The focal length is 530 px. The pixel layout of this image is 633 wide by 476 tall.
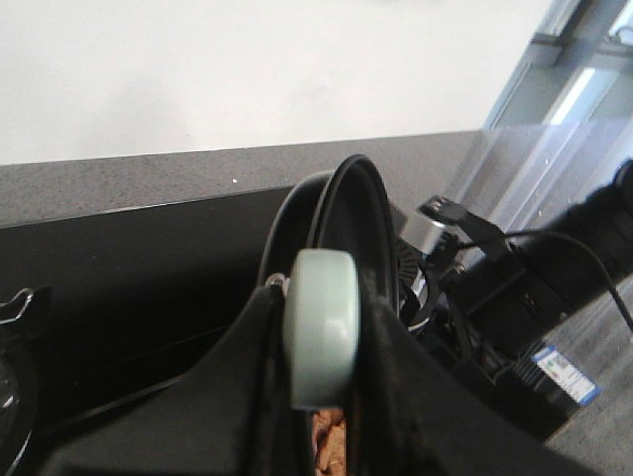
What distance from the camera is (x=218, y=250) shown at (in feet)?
1.849

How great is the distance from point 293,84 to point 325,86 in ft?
0.194

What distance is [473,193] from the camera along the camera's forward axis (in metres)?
0.870

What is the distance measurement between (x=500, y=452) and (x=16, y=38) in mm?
550

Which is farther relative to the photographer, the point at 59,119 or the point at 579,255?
the point at 59,119

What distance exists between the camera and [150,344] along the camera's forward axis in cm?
43.9

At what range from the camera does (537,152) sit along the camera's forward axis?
1.139 meters

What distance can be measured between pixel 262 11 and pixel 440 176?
0.416 m

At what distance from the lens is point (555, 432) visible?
0.510 meters

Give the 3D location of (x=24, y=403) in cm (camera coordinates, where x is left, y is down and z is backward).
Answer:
(19.5, 10.9, -36.5)

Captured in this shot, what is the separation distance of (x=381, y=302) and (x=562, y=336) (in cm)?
61.0

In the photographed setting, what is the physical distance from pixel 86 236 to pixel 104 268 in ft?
0.155

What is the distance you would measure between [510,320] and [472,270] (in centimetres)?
4.1

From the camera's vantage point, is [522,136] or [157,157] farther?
[522,136]

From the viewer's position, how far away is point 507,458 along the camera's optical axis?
0.062 metres

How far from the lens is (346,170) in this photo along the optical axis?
20.9cm

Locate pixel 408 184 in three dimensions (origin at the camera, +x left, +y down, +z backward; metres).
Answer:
(-0.144, -0.085, -0.823)

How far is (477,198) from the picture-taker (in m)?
0.864

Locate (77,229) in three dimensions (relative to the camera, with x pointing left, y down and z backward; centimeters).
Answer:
(23.4, -0.9, -52.3)

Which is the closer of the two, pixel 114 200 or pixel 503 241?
pixel 503 241

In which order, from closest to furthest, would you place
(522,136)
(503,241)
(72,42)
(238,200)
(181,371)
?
(503,241) < (181,371) < (72,42) < (238,200) < (522,136)

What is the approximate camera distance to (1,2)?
17.82 inches

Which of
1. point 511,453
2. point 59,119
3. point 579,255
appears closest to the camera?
point 511,453
